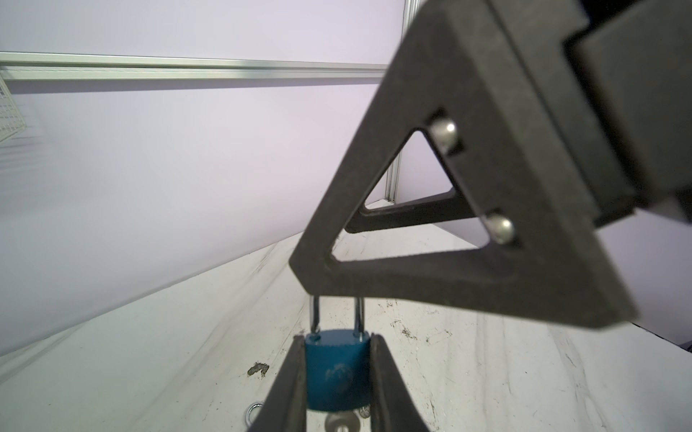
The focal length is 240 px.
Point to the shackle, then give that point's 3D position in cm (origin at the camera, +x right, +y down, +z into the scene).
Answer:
(361, 314), at (0.8, 3.7, 9.4)

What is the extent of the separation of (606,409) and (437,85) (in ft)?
1.761

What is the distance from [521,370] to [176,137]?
698 mm

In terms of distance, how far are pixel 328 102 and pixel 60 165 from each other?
0.516 metres

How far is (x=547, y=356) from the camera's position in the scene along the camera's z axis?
0.400 m

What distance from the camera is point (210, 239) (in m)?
0.568

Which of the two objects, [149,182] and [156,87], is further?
[149,182]

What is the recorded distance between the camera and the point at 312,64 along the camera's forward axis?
535mm

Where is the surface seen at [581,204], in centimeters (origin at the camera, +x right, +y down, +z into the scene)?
(4.1, -0.1, 4.1)

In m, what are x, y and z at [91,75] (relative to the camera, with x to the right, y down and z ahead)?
(-0.352, -0.182, 0.343)

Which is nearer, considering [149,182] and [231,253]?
[149,182]

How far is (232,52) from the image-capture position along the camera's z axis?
17.65 inches

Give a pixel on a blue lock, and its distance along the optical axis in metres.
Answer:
[337, 377], 0.086 metres

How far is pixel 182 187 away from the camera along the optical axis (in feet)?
1.614

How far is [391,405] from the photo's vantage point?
63mm

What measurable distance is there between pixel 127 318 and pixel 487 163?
2.015 feet

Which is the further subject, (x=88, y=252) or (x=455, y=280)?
(x=88, y=252)

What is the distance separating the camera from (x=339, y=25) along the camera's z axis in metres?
0.560

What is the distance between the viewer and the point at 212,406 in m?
0.336
